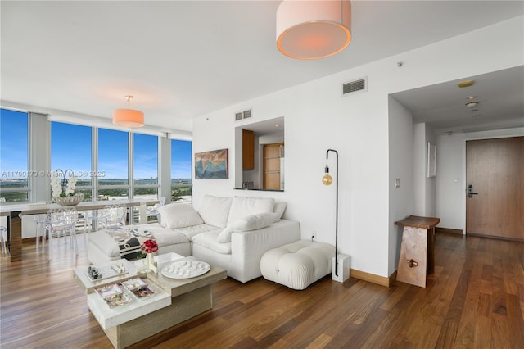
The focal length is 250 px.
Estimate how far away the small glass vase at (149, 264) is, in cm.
242.2
